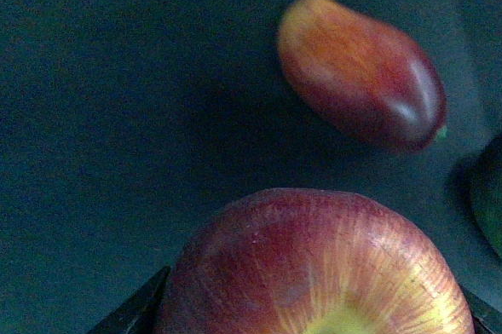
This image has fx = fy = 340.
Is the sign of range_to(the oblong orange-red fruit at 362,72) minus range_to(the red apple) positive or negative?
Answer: positive
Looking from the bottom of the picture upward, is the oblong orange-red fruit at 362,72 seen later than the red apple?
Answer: yes
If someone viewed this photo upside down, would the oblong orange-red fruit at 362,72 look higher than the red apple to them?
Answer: no
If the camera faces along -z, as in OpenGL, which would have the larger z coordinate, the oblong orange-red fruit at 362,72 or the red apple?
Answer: the red apple
